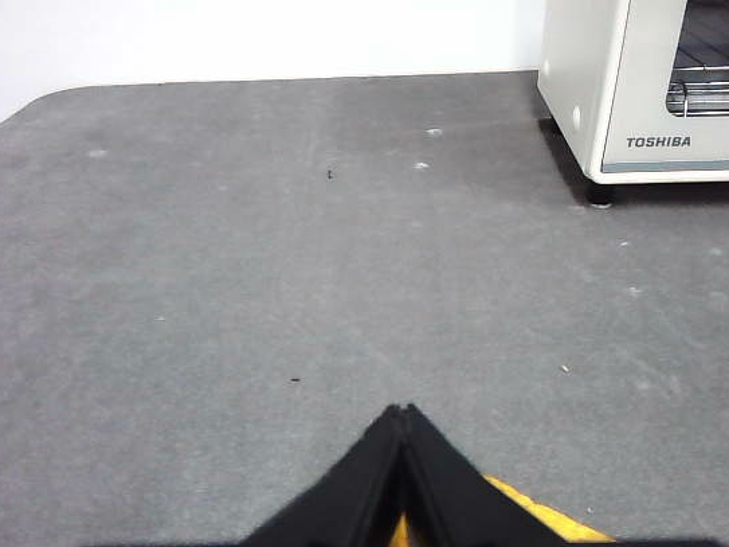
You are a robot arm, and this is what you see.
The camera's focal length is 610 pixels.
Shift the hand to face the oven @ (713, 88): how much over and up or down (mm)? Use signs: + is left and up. (-193, +62)
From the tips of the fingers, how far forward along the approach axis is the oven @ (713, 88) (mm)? 298
